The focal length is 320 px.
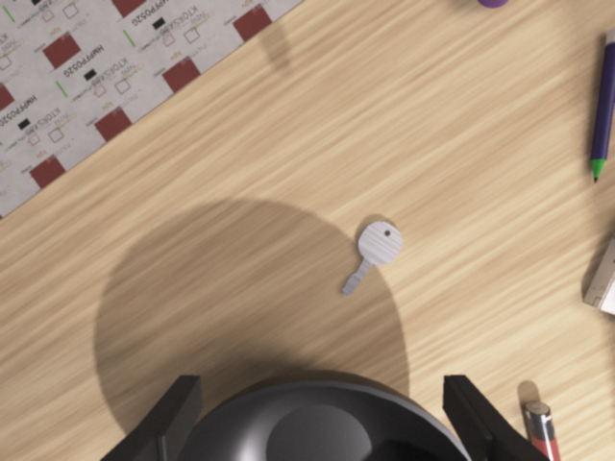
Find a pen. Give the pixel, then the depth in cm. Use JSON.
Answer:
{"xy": [604, 108], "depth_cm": 19.3}

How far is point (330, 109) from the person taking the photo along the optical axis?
0.20 metres

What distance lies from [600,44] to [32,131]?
1.22 meters

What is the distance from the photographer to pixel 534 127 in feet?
0.66

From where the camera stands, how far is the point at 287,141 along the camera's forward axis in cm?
20.6

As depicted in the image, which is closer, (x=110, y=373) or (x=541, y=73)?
(x=541, y=73)

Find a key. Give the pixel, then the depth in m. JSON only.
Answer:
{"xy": [374, 251], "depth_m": 0.208}

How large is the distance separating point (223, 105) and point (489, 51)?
0.17m

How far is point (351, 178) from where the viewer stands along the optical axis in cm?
20.8

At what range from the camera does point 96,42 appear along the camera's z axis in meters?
0.88

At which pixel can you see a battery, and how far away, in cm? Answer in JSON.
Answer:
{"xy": [542, 428], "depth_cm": 20.7}

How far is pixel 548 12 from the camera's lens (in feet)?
0.64

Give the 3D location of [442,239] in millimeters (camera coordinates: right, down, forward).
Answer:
(90, 6, 210)

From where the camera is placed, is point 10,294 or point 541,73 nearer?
point 541,73

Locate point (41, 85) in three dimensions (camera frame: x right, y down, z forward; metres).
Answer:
(-0.754, -0.410, 0.896)

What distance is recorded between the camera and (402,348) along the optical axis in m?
0.22

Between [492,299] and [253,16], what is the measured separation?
3.110 ft

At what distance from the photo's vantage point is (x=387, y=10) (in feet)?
0.65

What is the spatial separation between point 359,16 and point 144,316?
244 mm
